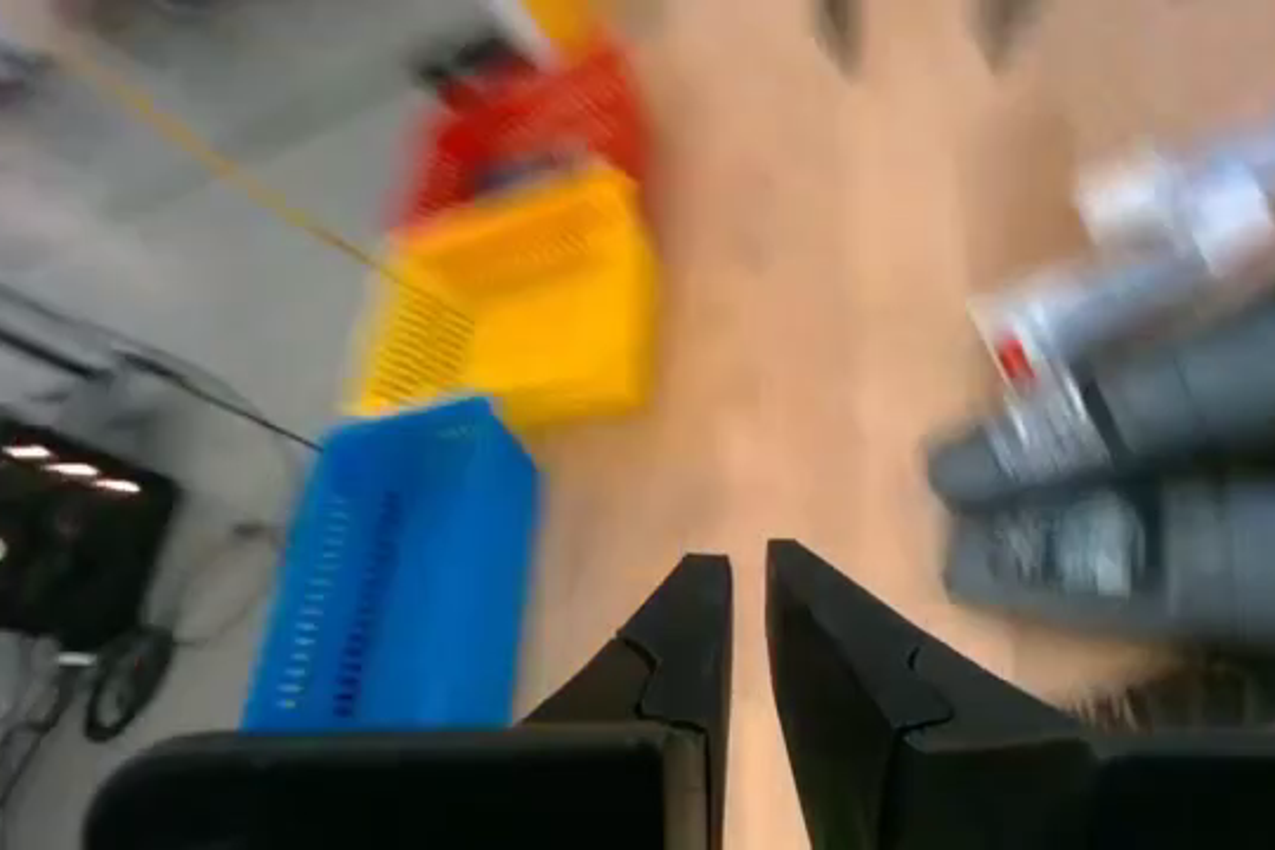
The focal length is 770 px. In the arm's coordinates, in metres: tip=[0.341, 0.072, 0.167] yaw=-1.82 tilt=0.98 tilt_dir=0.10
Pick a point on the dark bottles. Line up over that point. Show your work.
Dark bottles: at (1186, 511)
Spot straight below the gripper: (955, 744)
Gap right in the image ≈ 0.081 m
Gap up in the image ≈ 0.059 m
Image right, in the arm's axes = (cos(yaw), sin(yaw)) = (cos(-1.82), sin(-1.82)) = (-0.247, -0.969)
Image up, in the arm's axes = (-sin(yaw), cos(yaw)) = (0.969, -0.247)
Move = gap right × image right + gap up × image up = 0.081 × (-0.247, -0.969) + 0.059 × (0.969, -0.247) = (0.037, -0.093) m
New position = tip + move = (0.341, 0.072) + (0.037, -0.093) = (0.378, -0.021) m
Distance to move = √(0.037² + (-0.093)²) = 0.100 m
Lined up before moving (within 0.02 m)? 0.100 ≥ 0.02, so no
